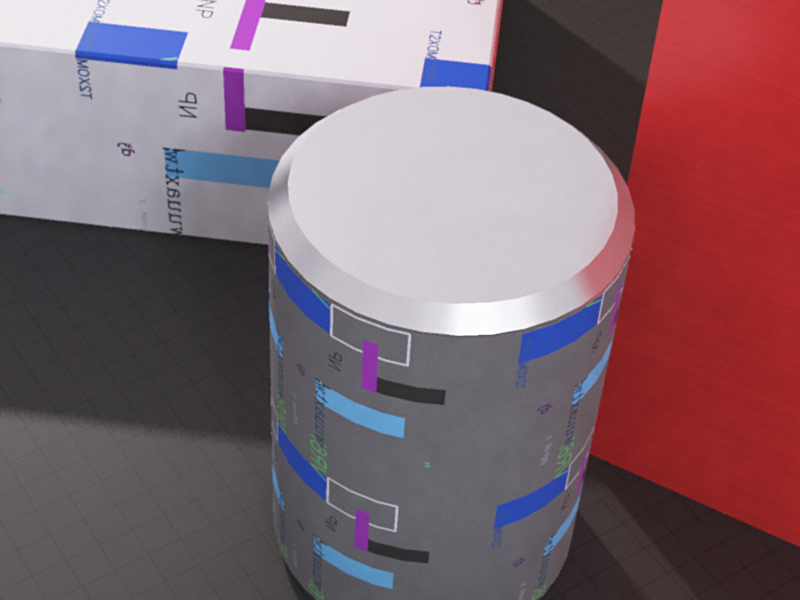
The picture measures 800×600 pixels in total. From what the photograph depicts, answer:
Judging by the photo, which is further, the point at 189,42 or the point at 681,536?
the point at 189,42

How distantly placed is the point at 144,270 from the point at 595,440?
13.9 cm

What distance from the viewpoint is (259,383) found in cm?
42.0

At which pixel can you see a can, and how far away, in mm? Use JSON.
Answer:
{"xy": [438, 343], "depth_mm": 291}

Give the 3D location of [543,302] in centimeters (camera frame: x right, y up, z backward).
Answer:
(2.7, 0.0, -29.2)

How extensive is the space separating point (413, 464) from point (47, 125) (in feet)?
0.579

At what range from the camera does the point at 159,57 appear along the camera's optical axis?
0.416m

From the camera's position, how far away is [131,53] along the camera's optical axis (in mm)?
417

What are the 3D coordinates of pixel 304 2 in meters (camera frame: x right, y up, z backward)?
(-0.027, 0.083, -0.437)

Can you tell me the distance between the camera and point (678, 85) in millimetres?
322

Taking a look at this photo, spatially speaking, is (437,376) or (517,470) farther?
(517,470)

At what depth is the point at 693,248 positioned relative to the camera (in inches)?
13.67

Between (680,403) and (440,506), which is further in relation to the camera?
(680,403)

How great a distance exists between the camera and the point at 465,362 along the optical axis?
0.294 meters

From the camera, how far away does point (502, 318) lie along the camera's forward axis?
0.290m

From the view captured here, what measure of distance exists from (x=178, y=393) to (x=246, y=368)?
0.065ft

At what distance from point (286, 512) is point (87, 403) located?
0.080 m

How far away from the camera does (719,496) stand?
0.393m
